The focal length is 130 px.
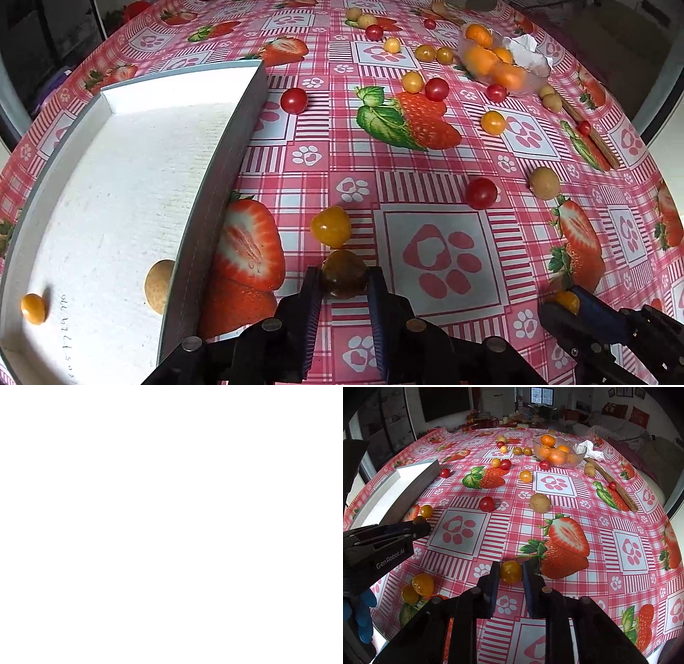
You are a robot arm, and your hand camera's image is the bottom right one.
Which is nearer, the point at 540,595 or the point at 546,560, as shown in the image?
the point at 540,595

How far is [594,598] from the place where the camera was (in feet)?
0.34

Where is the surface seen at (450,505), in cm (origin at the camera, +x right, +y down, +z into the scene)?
(-9.2, -4.2, 18.3)

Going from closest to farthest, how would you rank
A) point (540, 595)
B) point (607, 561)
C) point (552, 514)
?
1. point (540, 595)
2. point (607, 561)
3. point (552, 514)

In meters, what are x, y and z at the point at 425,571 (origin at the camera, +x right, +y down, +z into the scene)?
(-0.098, 0.045, 0.125)

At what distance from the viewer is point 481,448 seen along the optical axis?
1.065 feet

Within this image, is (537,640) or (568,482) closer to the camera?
(537,640)

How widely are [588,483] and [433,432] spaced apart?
697 millimetres

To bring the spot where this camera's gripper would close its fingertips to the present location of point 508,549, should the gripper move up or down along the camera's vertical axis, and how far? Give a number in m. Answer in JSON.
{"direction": "up", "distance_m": 0.018}

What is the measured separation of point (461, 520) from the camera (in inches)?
6.52

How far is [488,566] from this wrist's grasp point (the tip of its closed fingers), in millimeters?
24

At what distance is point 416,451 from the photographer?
37.0 cm

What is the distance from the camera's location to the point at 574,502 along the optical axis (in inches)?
7.07

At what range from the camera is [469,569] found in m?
0.13

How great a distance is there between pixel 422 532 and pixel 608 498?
0.994 ft

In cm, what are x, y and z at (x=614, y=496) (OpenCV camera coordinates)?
(20.5, -7.1, 19.2)

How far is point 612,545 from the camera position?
13.6cm

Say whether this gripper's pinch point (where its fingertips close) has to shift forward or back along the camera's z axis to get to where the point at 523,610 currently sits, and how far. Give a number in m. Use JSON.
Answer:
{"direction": "back", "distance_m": 0.025}

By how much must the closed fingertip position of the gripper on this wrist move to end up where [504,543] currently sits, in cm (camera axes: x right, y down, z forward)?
(-0.7, -2.4, 1.5)

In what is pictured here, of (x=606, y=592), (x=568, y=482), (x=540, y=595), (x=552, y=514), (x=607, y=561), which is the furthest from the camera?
(x=568, y=482)

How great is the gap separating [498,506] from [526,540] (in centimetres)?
6.4

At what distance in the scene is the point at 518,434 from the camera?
1.348ft

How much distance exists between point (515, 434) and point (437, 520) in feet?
1.51

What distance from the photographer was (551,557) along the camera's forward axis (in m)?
0.13

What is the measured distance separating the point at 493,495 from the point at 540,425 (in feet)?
6.46

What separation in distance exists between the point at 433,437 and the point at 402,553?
676 mm

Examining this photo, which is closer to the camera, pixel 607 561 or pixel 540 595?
pixel 540 595
